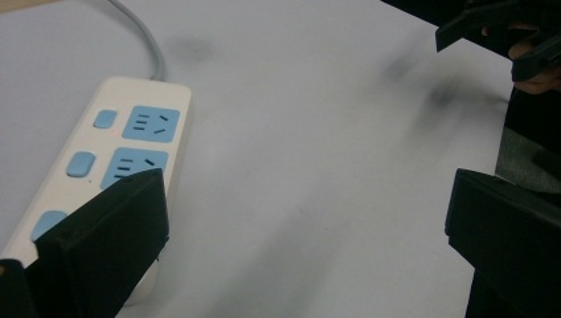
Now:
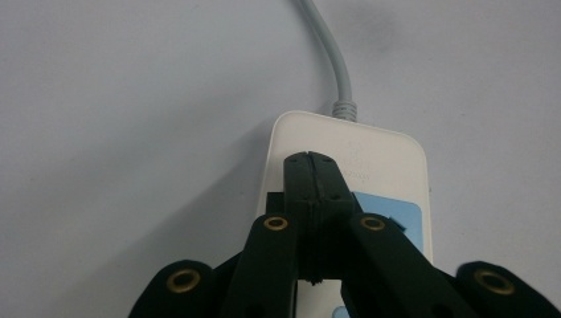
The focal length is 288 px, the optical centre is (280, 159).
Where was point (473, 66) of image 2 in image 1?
[259, 66]
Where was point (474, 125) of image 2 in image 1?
[253, 93]
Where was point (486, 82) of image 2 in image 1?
[266, 73]
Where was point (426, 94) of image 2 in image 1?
[224, 79]
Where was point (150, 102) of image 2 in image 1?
[37, 86]
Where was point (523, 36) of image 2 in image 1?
[296, 51]
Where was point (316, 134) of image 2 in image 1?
[127, 84]
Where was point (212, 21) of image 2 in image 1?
[87, 48]
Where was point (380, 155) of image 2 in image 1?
[163, 92]
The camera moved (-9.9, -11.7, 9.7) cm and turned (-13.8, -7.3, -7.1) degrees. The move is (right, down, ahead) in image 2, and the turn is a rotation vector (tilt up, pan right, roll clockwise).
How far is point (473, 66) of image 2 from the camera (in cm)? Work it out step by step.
In image 1: (259, 66)
Lens distortion: small
Without the rotation = (259, 66) rotated by (13.8, 7.3, 7.1) degrees = (313, -19)
Shift in x = 313 − 473 = -160 px
Pixels from centre = 313 − 280 = 33 px
Depth = (focal length × move right − pixels from centre × move ahead) ÷ shift = (288 × (-9.9) − 33 × 9.7) ÷ (-160) = (-2851.2 − 320.1) ÷ (-160) = -3171.3 ÷ (-160) = 19.8 cm
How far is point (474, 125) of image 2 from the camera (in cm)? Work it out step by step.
In image 1: (253, 93)
Lens distortion: small
Without the rotation = (253, 93) rotated by (13.8, 7.3, 7.1) degrees = (303, 14)
Shift in x = 303 − 474 = -171 px
Pixels from centre = 303 − 280 = 23 px
Depth = (focal length × move right − pixels from centre × move ahead) ÷ shift = (288 × (-9.9) − 23 × 9.7) ÷ (-171) = (-2851.2 − 223.1) ÷ (-171) = -3074.3 ÷ (-171) = 18.0 cm
